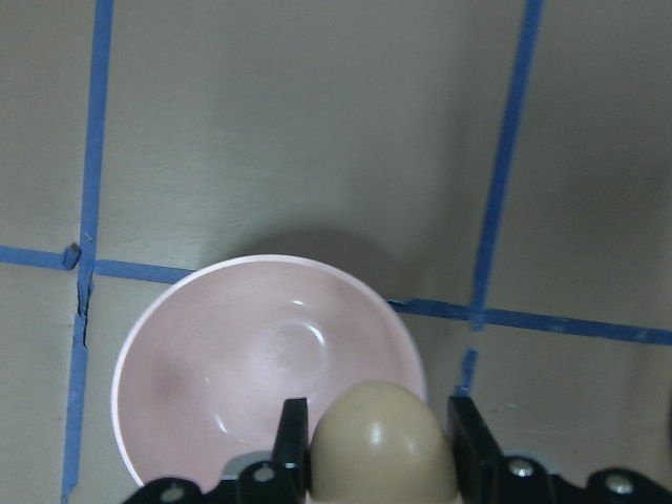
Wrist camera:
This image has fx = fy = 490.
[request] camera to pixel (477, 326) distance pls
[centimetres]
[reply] Roughly 30.1cm.
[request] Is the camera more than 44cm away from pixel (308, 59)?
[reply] No
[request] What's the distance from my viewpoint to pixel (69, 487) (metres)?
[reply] Depth: 0.310m.
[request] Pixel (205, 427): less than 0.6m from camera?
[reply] Yes
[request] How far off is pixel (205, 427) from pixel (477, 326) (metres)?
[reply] About 0.173m, straight-line.
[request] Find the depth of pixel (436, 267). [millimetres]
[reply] The camera is 296mm from pixel (436, 267).
